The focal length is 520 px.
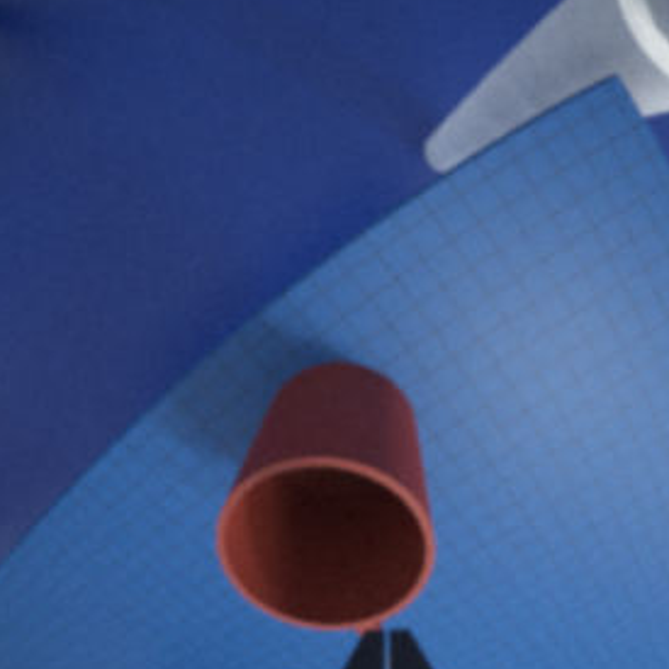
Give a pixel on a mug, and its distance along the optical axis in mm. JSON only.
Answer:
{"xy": [332, 516], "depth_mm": 247}

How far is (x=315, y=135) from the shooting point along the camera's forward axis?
107.9 centimetres

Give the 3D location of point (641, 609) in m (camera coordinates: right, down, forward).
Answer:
(0.216, 0.179, 0.277)

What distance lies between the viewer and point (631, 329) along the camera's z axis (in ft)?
0.762

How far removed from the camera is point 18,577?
0.310 metres

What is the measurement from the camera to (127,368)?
1250 mm

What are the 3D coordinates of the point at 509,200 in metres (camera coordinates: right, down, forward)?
(0.077, -0.064, 0.223)

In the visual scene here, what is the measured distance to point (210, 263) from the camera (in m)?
1.169

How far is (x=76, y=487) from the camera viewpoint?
28.2 cm

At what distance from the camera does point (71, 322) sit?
1.228m

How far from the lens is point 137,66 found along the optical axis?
1.056 meters

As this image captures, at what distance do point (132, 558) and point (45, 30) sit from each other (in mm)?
1336
